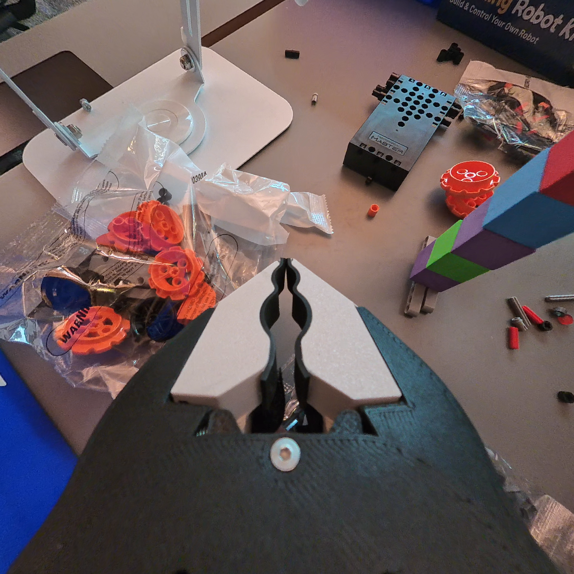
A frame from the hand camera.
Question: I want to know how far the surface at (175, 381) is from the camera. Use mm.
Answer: 68

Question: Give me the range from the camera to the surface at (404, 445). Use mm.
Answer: 54

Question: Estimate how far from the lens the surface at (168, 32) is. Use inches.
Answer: 11.3

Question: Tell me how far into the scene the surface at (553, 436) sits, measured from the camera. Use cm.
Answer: 16.1

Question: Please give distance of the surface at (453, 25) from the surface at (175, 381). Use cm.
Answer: 46.5

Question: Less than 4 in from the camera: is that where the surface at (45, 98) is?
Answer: nope

